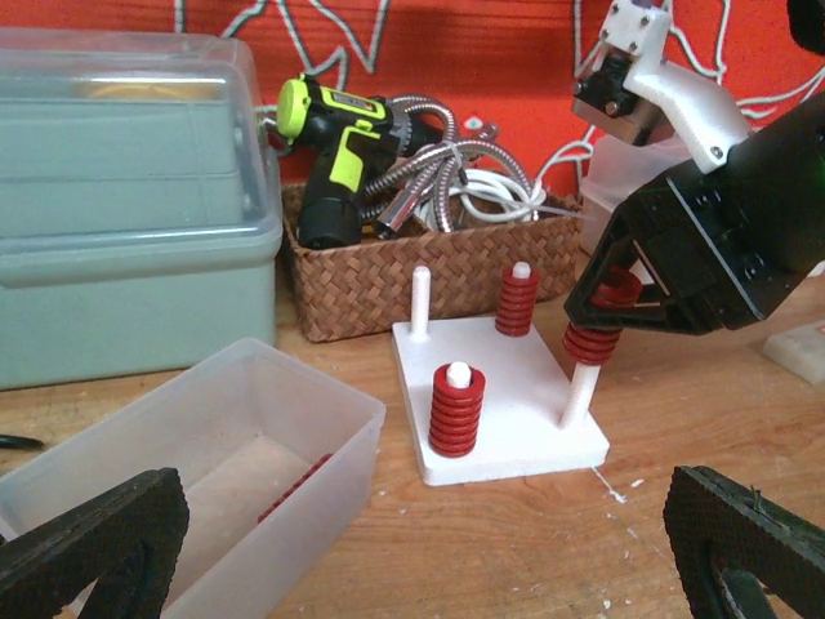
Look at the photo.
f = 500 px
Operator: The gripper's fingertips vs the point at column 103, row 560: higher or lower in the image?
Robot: The gripper's fingertips are higher in the image.
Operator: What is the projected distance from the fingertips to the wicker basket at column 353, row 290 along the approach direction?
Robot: The forward offset of the wicker basket at column 353, row 290 from the gripper's fingertips along the approach axis is 11.7 inches.
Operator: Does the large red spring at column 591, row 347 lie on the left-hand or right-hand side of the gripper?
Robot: In this image, the large red spring at column 591, row 347 sits on the gripper's right.
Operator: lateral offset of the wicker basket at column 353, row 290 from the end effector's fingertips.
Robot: To line the gripper up with the wicker basket at column 353, row 290, it needs to move 2.3 inches to the left.
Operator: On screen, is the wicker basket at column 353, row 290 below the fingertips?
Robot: No.
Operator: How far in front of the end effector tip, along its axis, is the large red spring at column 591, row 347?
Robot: Measured along the approach axis, the fingertips are short of the large red spring at column 591, row 347 by 6.8 inches.
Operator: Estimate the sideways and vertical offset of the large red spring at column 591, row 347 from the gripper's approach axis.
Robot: To line the gripper up with the large red spring at column 591, row 347 in its own frame, it should move 3.6 inches to the right and 2.5 inches down.
